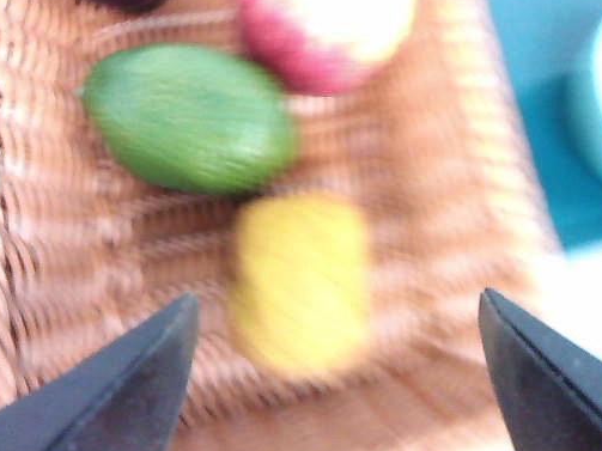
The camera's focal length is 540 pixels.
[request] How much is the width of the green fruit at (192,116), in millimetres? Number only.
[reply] 76
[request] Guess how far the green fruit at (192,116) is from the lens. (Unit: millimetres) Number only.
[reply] 206
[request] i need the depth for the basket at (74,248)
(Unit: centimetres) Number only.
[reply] 21.6
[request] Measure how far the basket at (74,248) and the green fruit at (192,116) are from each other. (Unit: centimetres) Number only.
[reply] 7.2
